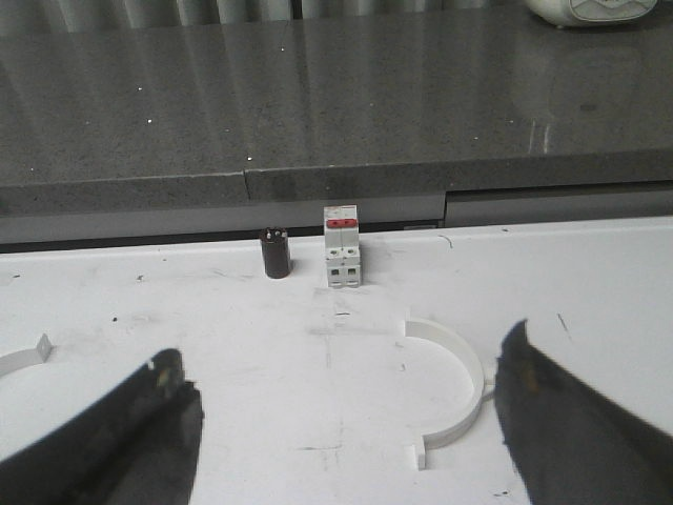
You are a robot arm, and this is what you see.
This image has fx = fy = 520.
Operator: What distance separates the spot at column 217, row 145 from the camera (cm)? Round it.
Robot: 62 centimetres, roughly.
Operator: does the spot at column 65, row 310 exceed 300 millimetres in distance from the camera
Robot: Yes.
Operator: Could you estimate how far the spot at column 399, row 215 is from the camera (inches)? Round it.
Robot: Close to 24 inches.
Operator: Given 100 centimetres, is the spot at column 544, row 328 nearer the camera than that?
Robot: Yes.
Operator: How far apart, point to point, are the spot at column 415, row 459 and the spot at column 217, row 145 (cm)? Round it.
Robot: 41 centimetres or so.
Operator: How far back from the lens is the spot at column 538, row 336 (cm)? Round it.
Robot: Around 48 centimetres.
